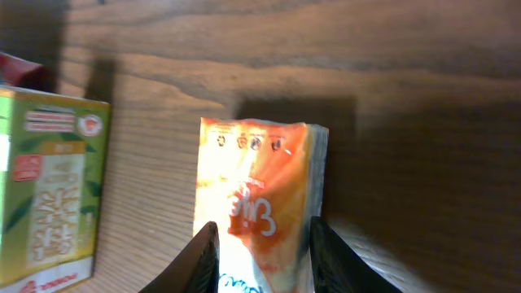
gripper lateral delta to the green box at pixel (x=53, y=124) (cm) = left: 12.0
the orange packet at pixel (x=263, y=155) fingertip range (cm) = 3.2
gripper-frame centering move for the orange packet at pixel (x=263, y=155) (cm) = right: 0.2, then up: 3.1
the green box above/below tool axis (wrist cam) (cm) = up: 1.9
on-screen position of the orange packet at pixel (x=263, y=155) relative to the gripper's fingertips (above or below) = above
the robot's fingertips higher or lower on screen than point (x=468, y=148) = lower
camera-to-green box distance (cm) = 15.2
